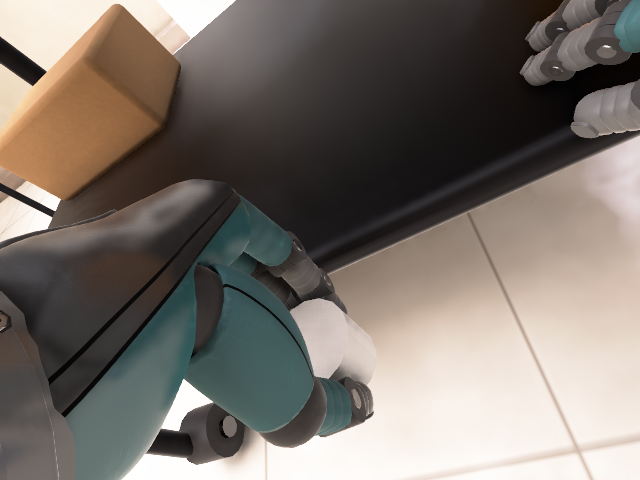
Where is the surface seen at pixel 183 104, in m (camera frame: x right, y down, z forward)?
(-0.174, -0.173, 0.488)

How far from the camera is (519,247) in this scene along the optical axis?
1.772 ft

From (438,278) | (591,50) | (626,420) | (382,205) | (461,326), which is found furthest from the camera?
(438,278)

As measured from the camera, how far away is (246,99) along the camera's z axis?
38.6 centimetres

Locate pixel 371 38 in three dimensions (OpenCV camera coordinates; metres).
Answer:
(0.041, -0.162, 0.307)

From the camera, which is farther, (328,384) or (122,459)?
(328,384)

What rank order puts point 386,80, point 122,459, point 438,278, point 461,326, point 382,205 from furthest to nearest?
point 438,278 → point 461,326 → point 386,80 → point 382,205 → point 122,459

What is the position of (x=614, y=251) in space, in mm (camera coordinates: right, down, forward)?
(363, 14, 472)

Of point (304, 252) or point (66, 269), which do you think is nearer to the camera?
point (66, 269)

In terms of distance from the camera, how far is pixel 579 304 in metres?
0.465

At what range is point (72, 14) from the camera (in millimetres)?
2100

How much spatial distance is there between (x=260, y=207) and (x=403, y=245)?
0.419m

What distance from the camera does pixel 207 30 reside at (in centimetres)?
59.7

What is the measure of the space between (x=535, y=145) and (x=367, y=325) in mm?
474

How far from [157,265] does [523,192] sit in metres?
0.611

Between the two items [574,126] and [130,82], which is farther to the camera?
[130,82]

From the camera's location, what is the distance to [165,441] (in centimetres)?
55.0

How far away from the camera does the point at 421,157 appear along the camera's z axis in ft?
0.701

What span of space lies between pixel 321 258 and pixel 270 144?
0.134 meters

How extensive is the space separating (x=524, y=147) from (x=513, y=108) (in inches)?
1.08

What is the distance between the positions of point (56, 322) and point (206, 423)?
60.6 centimetres

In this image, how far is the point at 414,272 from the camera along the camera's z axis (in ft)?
2.017

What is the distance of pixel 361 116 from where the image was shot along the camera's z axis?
26.4 centimetres
